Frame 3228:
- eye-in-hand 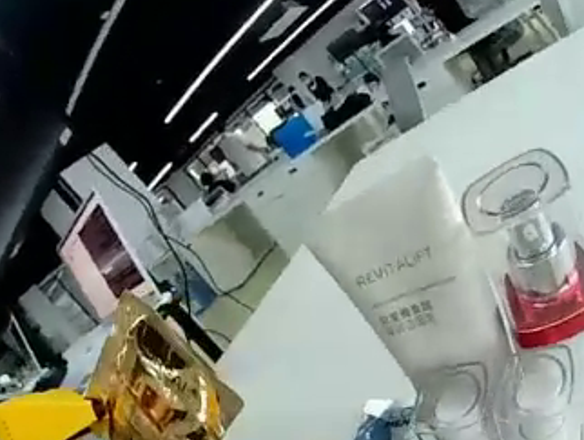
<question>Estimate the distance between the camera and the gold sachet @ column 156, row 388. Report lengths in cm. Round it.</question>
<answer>11 cm</answer>
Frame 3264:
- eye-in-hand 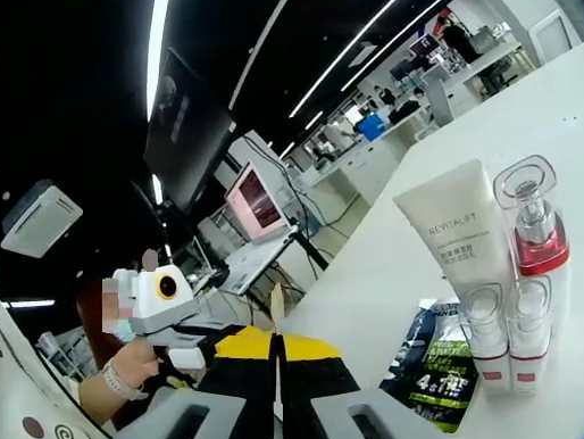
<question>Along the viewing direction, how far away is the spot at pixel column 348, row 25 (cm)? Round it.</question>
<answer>333 cm</answer>
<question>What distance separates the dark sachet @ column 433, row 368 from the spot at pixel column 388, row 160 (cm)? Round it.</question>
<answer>266 cm</answer>
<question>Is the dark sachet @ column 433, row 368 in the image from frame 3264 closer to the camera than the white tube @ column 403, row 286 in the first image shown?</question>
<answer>no</answer>
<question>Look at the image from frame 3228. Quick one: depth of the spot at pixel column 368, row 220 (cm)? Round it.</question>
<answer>13 cm</answer>
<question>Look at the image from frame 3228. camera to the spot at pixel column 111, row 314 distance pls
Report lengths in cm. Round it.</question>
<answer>79 cm</answer>
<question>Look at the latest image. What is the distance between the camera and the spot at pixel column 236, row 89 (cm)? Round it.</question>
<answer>327 cm</answer>
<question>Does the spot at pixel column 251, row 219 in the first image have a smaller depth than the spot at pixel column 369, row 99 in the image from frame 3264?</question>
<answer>yes</answer>
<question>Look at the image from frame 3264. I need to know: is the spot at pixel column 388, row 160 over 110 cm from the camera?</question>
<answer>yes</answer>
